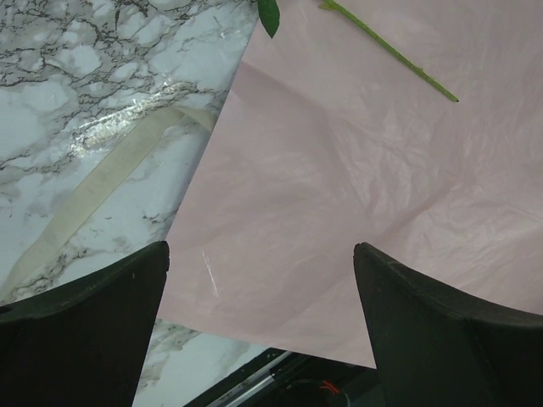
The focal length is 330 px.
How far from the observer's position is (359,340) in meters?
0.426

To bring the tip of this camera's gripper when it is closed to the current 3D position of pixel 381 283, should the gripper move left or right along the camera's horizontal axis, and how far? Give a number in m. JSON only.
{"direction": "right", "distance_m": 0.043}

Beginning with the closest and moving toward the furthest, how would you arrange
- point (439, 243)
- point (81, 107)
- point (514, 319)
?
point (514, 319), point (81, 107), point (439, 243)

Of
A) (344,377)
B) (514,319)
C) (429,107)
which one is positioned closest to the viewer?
(514,319)

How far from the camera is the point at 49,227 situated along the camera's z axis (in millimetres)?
305

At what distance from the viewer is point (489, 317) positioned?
6.6 centimetres

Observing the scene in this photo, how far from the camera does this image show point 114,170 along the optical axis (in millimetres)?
305

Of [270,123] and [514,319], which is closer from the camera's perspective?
[514,319]

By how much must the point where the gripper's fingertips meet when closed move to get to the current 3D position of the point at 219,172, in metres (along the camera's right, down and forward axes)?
(-0.047, -0.053, 0.180)

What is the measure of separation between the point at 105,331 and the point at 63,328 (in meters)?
0.021

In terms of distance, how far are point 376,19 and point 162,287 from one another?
32.0 centimetres

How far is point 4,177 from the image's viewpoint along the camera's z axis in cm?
28.5

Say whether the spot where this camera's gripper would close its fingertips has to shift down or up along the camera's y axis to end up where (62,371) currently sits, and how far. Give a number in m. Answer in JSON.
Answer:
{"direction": "down", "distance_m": 0.019}

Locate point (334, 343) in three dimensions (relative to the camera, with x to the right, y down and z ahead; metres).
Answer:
(0.077, 0.173, 0.420)

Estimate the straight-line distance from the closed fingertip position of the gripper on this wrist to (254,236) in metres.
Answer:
0.212

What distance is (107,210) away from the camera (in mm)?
314

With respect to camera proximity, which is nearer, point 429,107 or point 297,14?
point 297,14

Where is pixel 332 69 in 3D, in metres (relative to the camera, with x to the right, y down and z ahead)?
(0.058, -0.137, 0.327)

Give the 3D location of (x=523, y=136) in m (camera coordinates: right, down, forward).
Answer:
(0.312, -0.088, 0.411)

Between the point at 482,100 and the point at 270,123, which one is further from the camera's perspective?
the point at 482,100

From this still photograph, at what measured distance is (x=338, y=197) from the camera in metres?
0.371

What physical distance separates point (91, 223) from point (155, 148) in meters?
0.095

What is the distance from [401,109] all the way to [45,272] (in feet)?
1.309

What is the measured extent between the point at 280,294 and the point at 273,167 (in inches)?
5.95

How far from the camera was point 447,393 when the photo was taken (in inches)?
2.85

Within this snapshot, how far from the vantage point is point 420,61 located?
1.140ft

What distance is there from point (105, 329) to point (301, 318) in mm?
336
